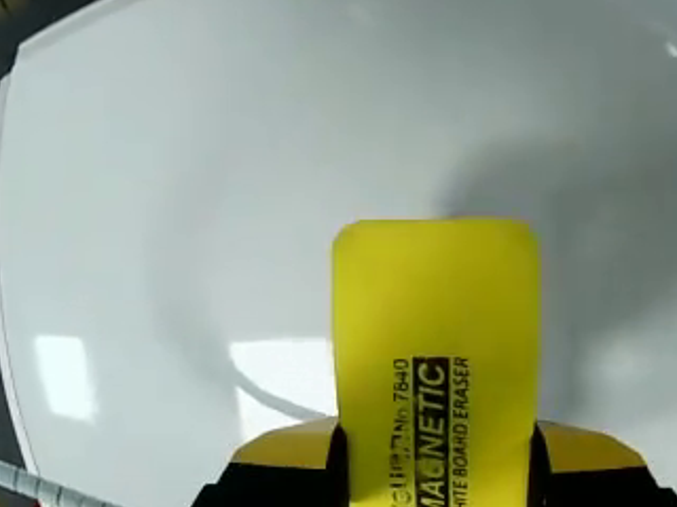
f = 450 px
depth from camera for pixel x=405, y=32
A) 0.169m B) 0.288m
A
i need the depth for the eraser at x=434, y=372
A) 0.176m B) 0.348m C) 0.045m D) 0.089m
D
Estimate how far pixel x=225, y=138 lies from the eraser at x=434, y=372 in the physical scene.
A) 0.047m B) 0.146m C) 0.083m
B
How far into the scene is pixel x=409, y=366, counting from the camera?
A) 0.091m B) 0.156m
A
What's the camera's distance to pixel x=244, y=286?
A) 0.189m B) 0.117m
A
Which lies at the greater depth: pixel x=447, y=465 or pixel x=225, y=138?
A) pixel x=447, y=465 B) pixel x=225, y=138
B
